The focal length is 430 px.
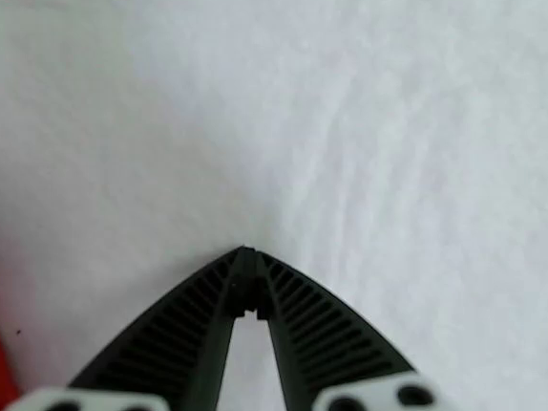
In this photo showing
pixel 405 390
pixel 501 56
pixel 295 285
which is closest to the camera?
pixel 405 390

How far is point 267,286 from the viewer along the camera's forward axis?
115mm

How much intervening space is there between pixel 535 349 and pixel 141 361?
0.499 feet

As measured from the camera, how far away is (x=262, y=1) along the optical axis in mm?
137

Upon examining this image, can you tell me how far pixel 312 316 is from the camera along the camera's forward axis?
102mm

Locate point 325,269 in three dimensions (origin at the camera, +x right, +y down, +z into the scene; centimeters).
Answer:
(1.8, 2.3, 15.4)

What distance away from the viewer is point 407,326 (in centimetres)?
16.5

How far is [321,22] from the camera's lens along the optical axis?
0.139 metres

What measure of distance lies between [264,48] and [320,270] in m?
0.078

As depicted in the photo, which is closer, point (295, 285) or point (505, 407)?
point (295, 285)

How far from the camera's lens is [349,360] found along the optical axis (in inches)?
3.45

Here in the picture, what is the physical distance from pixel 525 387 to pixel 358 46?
0.479 feet

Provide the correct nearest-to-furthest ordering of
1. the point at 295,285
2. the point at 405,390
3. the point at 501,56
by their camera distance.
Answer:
1. the point at 405,390
2. the point at 295,285
3. the point at 501,56

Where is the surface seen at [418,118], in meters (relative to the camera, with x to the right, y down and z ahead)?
(0.052, -0.031, 0.154)

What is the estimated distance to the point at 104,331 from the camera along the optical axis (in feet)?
0.506

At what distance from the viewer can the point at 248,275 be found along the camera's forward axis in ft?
0.401

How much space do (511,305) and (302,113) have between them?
0.108 m

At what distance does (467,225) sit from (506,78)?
0.054 m

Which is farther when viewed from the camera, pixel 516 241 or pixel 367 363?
pixel 516 241

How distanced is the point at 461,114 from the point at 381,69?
0.110ft

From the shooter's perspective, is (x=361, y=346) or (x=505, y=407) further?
(x=505, y=407)

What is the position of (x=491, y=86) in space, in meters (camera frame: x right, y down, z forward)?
(0.077, -0.042, 0.152)

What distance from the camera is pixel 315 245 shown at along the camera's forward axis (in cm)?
15.2
